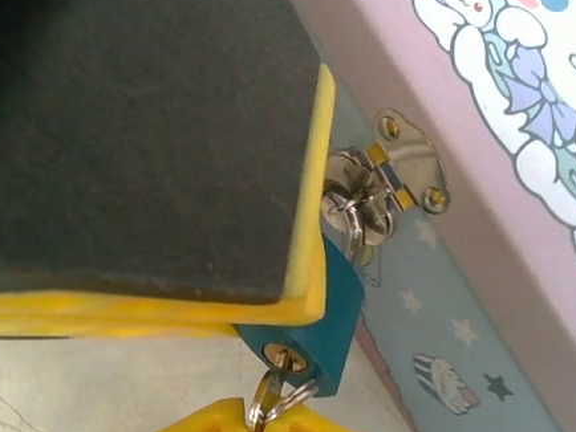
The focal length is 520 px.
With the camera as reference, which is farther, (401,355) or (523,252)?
(401,355)

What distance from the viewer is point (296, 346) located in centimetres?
7.9

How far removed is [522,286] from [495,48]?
0.045 meters

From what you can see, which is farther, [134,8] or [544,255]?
[544,255]

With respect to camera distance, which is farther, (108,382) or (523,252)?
(108,382)

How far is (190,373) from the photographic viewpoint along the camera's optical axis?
0.134 meters

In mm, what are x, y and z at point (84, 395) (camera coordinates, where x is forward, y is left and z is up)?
(123, 50, -44)

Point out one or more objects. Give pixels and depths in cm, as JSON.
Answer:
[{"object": "metal hasp", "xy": [404, 159], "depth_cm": 9.7}, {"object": "pastel tin", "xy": [520, 115], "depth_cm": 9.7}, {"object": "key", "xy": [268, 396], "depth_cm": 8.4}]

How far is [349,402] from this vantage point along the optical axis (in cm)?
14.7

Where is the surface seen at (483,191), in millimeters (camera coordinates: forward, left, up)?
(88, -32, 4)

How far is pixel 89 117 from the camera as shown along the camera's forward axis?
0.040 m

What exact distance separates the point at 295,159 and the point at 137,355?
0.095 meters

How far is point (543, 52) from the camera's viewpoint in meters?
0.105

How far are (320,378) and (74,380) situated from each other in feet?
0.238

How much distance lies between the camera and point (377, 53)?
0.092m

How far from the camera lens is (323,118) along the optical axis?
6.3 centimetres

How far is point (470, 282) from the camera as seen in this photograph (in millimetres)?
97
